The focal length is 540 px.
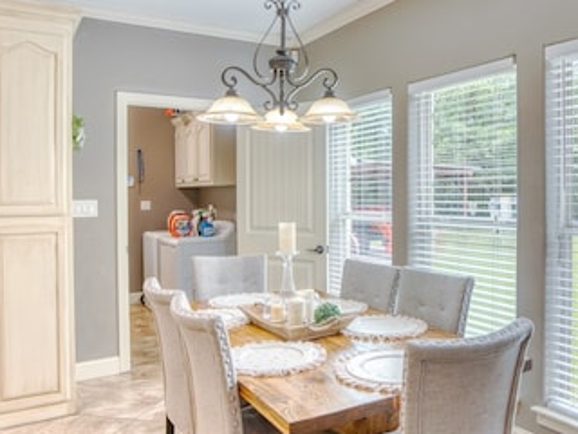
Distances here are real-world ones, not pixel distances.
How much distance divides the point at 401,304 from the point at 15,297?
2.18 m

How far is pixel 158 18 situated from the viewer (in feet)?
13.5

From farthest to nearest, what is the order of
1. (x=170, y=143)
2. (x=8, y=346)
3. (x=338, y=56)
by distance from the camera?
1. (x=170, y=143)
2. (x=338, y=56)
3. (x=8, y=346)

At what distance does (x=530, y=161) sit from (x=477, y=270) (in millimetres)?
692

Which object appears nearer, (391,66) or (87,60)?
(391,66)

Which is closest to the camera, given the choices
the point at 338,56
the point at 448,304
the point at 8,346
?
the point at 448,304

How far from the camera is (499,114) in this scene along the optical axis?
2644 millimetres

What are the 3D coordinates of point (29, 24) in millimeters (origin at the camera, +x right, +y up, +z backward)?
(-1444, 1097, -3220)

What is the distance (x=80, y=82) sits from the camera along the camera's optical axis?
3.97 m

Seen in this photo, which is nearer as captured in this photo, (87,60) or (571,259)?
(571,259)

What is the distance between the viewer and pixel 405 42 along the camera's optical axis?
10.6ft

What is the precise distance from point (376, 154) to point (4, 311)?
2.40 meters

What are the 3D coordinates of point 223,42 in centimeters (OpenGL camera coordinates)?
(-51, 141, -437)

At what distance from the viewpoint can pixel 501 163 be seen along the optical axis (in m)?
2.64

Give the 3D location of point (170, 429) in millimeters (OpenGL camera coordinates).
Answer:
(-517, -958, -2557)

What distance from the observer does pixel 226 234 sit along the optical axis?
5.59 m

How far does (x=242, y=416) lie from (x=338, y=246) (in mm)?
2193

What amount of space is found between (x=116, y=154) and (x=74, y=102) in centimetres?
45

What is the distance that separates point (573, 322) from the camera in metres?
2.32

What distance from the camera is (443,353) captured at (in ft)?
4.38

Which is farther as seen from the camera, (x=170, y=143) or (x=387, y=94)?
(x=170, y=143)

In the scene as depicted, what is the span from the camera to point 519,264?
2519mm

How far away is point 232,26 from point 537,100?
8.63 feet
